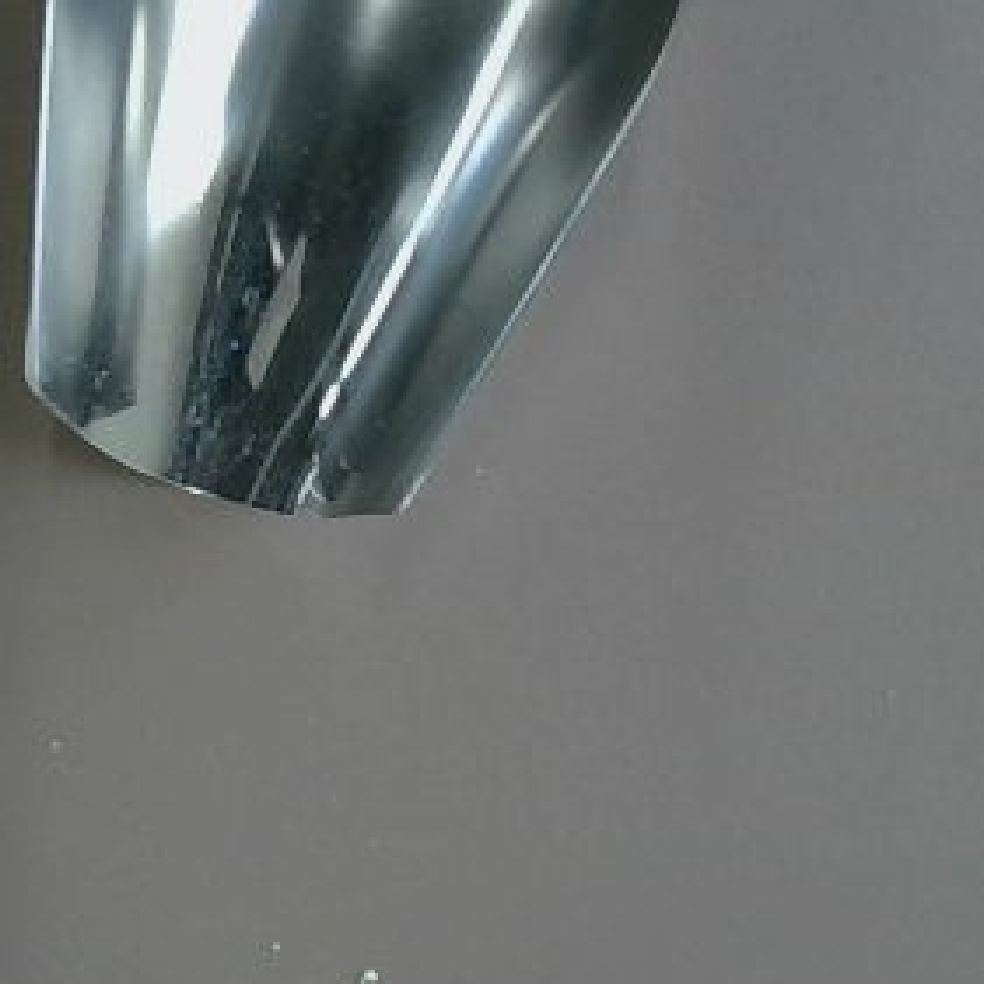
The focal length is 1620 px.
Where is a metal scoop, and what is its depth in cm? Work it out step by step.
Position in the image: (355, 127)
Opposite edges: (38, 103), (626, 135)
Apparent size = sqrt((626 - 38)^2 + (135 - 103)^2) = 589 px
True size: about 9.4 cm
Distance = focal length * true size / apparent size = 1620 * 9.4 / 589 = 25.9 cm
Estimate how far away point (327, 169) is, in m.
0.27
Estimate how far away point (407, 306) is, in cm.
27.6
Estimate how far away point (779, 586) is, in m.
0.30
